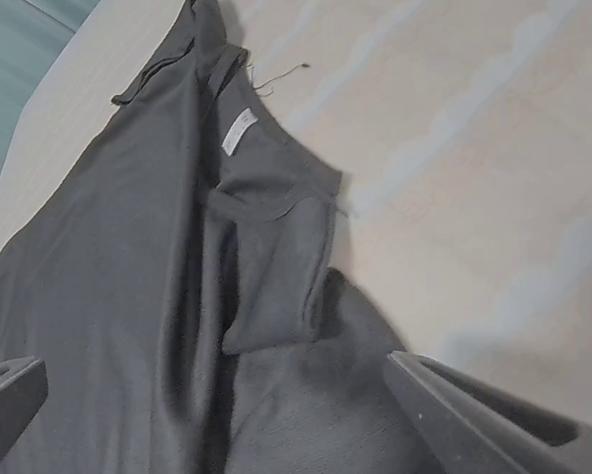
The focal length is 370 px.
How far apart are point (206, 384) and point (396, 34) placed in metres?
0.211

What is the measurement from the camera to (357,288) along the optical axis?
0.165m

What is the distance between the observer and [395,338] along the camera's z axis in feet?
0.487

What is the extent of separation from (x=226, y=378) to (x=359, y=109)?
15.5 centimetres

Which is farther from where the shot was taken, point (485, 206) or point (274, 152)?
point (274, 152)

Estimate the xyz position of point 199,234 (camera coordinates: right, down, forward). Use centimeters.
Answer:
(-5.8, -0.1, 22.1)

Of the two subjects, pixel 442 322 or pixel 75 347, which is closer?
pixel 442 322

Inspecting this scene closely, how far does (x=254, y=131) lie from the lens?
0.237 m

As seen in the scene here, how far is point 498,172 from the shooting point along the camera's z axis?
0.146 meters

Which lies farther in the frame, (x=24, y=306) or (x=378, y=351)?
(x=24, y=306)

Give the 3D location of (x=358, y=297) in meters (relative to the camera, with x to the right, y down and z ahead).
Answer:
(0.027, 0.026, 0.161)

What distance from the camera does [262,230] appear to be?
8.03 inches

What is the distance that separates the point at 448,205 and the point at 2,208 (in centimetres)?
91.4

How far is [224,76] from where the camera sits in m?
0.273

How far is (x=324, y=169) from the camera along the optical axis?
193mm

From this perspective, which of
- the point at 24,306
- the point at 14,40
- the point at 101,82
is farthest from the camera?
the point at 14,40

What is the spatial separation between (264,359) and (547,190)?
13.8cm

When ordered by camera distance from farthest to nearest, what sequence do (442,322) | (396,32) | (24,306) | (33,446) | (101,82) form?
(101,82) > (24,306) > (33,446) > (396,32) > (442,322)

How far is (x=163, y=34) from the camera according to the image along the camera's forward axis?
1.359ft

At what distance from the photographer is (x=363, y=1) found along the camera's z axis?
21.9 cm

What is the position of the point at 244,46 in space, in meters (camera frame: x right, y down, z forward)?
(-0.038, -0.158, 0.284)

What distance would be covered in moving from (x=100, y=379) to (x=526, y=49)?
0.321 m

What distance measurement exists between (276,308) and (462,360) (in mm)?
76
